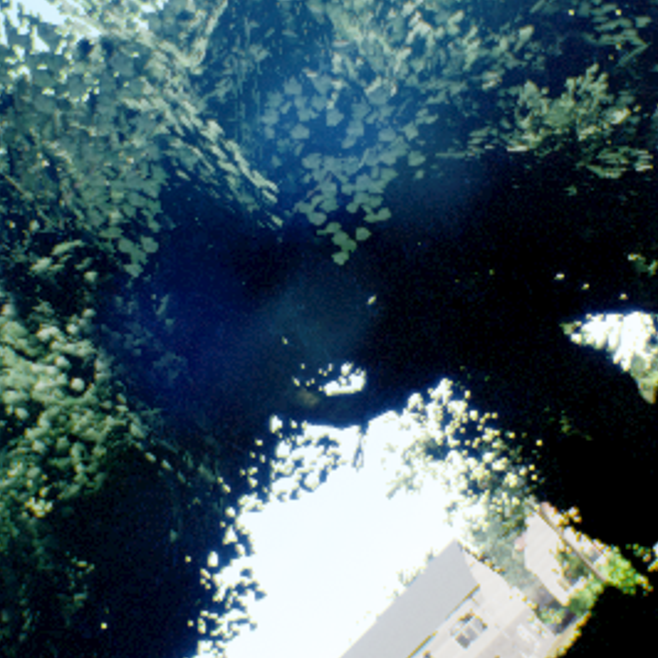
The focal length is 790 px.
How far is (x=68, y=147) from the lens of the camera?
1148cm

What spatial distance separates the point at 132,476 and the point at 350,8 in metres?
13.4

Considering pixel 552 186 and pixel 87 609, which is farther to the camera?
pixel 87 609

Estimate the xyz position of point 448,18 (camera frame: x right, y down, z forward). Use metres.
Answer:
(2.12, -5.57, 13.58)

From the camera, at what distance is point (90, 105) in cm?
1447

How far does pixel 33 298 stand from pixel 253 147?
1040cm

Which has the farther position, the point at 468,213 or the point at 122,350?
the point at 122,350

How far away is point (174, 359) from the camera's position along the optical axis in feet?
65.3

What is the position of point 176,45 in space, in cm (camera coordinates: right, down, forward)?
(-276, -515, 1372)

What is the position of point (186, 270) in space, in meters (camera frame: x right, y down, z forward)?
(-2.88, -1.24, 15.80)

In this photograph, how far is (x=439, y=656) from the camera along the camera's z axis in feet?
221

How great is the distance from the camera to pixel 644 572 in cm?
4464

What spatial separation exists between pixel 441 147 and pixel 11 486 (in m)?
20.7

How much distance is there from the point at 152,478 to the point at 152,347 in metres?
2.94

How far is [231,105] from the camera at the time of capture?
14006 millimetres

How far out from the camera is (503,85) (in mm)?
17027

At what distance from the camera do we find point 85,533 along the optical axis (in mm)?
28702

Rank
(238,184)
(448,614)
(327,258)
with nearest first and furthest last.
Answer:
(238,184) → (327,258) → (448,614)

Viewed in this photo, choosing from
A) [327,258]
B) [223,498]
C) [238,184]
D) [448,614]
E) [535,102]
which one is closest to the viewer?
[238,184]

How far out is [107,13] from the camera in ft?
41.3

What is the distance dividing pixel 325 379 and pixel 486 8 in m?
15.4

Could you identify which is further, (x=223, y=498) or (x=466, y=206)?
(x=223, y=498)

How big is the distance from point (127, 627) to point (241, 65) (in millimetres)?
28491
